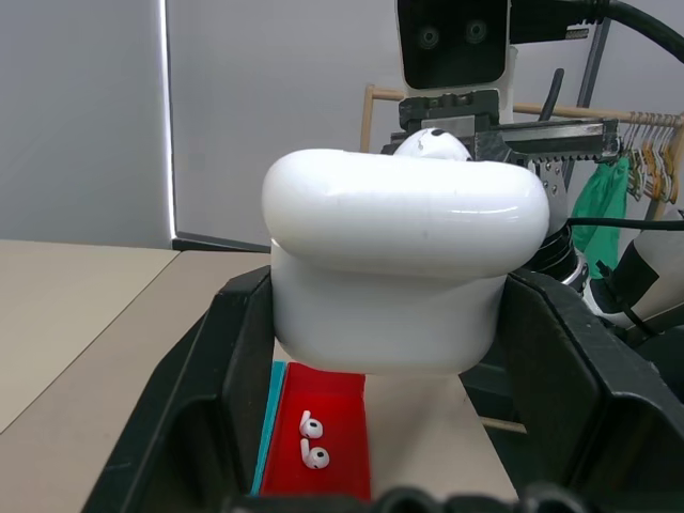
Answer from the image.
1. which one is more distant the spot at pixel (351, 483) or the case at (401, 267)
The spot at pixel (351, 483)
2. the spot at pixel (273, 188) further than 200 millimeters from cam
No
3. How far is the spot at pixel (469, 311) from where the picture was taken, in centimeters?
8.7 centimeters
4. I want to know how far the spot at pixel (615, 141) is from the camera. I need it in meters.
0.118 meters
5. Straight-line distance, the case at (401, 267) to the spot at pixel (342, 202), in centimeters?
1.6 centimeters
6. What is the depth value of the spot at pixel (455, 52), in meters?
0.149 meters
